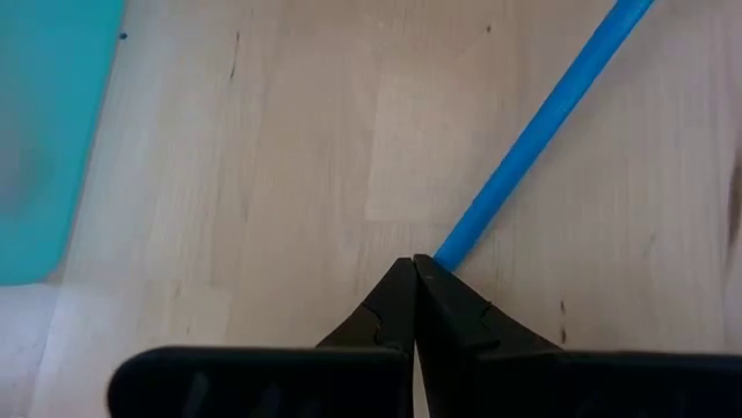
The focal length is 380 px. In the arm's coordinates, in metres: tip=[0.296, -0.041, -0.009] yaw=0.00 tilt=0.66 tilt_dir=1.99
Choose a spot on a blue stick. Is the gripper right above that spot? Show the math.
Blue stick: pixel (622, 19)
Where the gripper would land: (409, 278)
Error right in the image ≈ 0.057 m
Error up in the image ≈ 0.058 m
Image right, in the arm's axes = (cos(yaw), sin(yaw)) = (cos(0.00), sin(0.00)) = (1.000, 0.000)
Image up, in the arm's axes = (-sin(yaw), cos(yaw)) = (0.000, 1.000)
Move = error right × image right + error up × image up = 0.057 × (1.000, 0.000) + 0.058 × (0.000, 1.000) = (0.057, 0.058) m
Goal = tip + move = (0.296, -0.041) + (0.057, 0.058) = (0.353, 0.017) m
Length of the move = √(0.057² + 0.058²) = 0.081 m
Lined up (within 0.02 m)? 0.081 ≥ 0.02, so no
